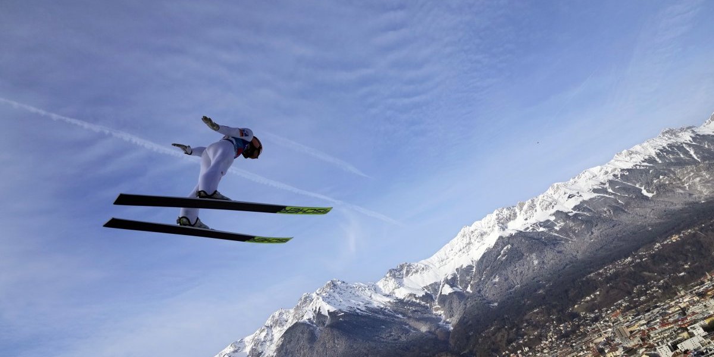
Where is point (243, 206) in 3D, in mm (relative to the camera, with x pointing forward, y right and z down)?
(10867, -3464, 864)

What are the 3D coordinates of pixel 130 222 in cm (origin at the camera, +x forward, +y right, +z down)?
(1073, -685, 132)

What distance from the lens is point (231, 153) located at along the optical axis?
1059cm

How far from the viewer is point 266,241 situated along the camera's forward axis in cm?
1395

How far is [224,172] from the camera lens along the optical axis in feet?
35.5

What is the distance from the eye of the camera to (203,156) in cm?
1075

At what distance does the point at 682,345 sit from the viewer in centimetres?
6769

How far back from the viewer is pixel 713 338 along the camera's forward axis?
65.6 metres

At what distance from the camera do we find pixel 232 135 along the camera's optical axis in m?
10.5

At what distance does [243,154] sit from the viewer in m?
11.4

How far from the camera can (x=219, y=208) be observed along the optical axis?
35.6 ft

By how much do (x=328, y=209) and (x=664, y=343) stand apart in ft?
310

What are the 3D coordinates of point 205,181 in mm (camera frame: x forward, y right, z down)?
(10227, -4355, 94)

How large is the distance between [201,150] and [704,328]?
338ft
